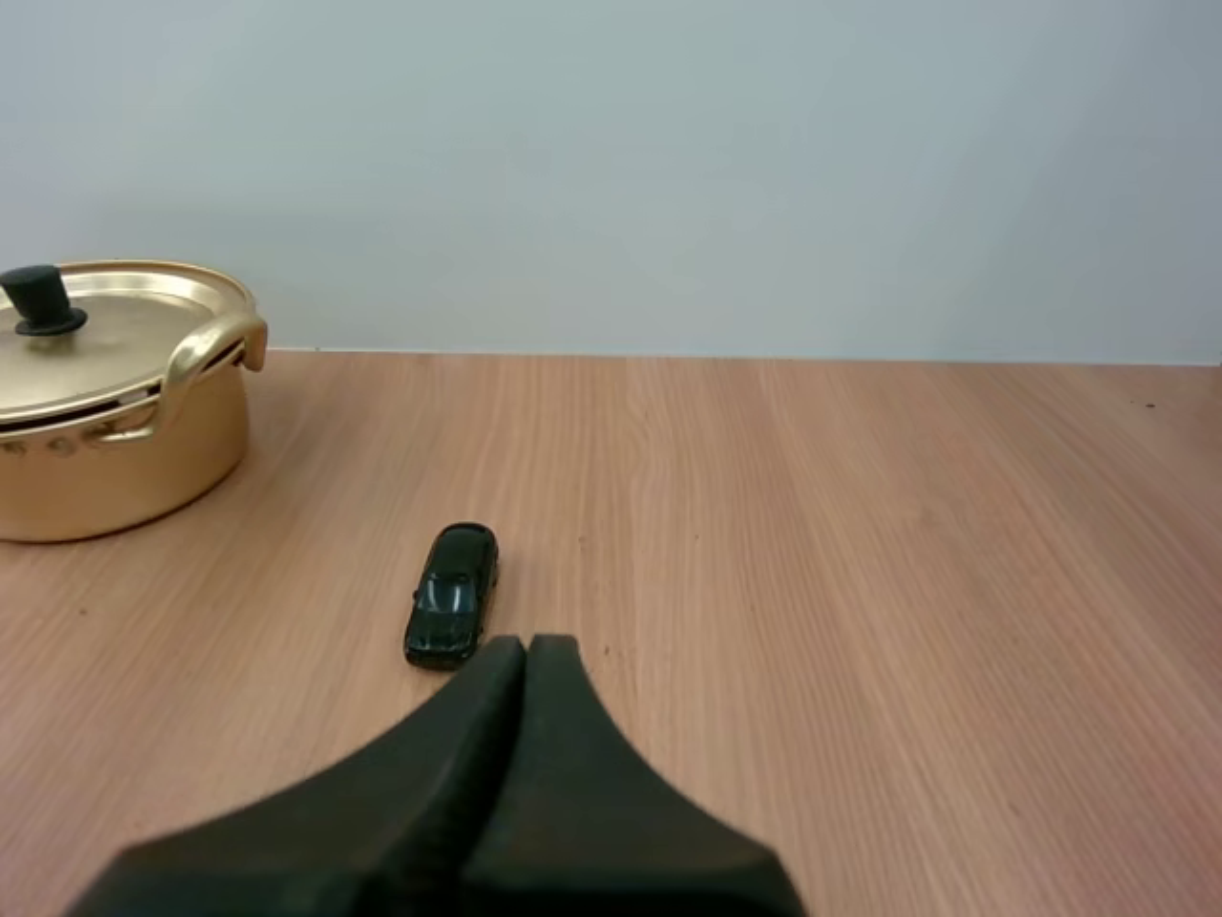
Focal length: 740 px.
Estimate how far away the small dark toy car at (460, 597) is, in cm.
28.4
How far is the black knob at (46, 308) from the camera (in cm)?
29.4
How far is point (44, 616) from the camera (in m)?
0.29
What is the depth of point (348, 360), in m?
0.47
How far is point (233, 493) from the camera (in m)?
0.35
